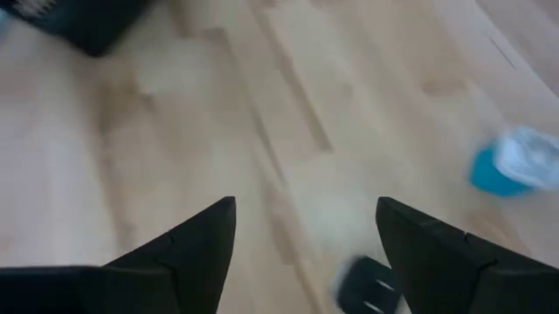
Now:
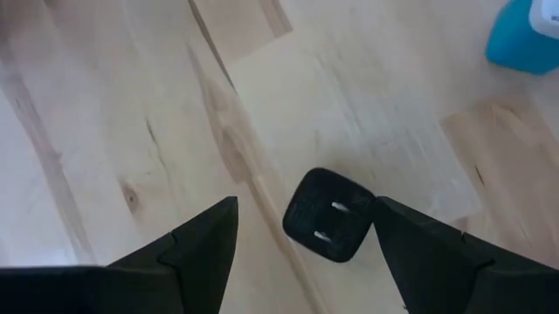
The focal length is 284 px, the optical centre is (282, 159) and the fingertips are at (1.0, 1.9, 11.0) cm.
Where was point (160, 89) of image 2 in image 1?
[227, 181]
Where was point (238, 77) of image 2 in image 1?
[290, 179]
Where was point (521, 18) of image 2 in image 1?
[489, 162]
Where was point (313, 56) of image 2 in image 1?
[347, 172]
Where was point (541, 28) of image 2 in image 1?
[503, 171]
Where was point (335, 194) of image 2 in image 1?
[376, 274]
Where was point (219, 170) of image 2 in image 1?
[271, 252]
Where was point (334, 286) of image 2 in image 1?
out of view
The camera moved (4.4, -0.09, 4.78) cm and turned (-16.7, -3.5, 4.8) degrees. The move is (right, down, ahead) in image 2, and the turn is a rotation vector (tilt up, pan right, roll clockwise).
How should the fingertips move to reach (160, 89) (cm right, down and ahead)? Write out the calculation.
Match in image 1: (227, 181)
Lens distortion: small
Without the rotation = (227, 181) rotated by (16.7, 3.5, -4.8) degrees = (243, 101)
Disparity in x = 243 - 160 = 83 px
Pixels from centre = 243 - 282 = -39 px
Depth = (focal length * move right - pixels from centre * move ahead) / disparity = (284 * 4.4 - (-39) * 4.78) / 83 = (1249.6 - (-186.42)) / 83 = 1436.02 / 83 = 17.3 cm
Right of the camera = (x - centre x) * depth / focal length = (160 - 282) * 17.3 / 284 = -7.4 cm
Down from the camera = (y - centre y) * depth / focal length = (89 - 159) * 17.3 / 284 = -4.3 cm
From the fingertips = (right, down, depth) - fingertips = (-7.4, -4.3, 17.3) - (1.0, 1.9, 11.0) = (-8.4, -6.2, 6.3) cm
Between the fingers? no
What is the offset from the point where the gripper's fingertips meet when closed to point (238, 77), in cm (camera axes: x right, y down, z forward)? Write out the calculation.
Match in image 1: (290, 179)
Lens distortion: small
Without the rotation = (290, 179) rotated by (16.7, 3.5, -4.8) degrees = (306, 94)
Disparity in x = 306 - 238 = 68 px
Pixels from centre = 306 - 282 = 24 px
Depth = (focal length * move right - pixels from centre * move ahead) / disparity = (284 * 4.4 - 24 * 4.78) / 68 = (1249.6 - 114.72) / 68 = 1134.88 / 68 = 16.7 cm
Right of the camera = (x - centre x) * depth / focal length = (238 - 282) * 16.7 / 284 = -2.6 cm
Down from the camera = (y - centre y) * depth / focal length = (77 - 159) * 16.7 / 284 = -4.8 cm
From the fingertips = (right, down, depth) - fingertips = (-2.6, -4.8, 16.7) - (1.0, 1.9, 11.0) = (-3.6, -6.7, 5.7) cm
Between the fingers? no
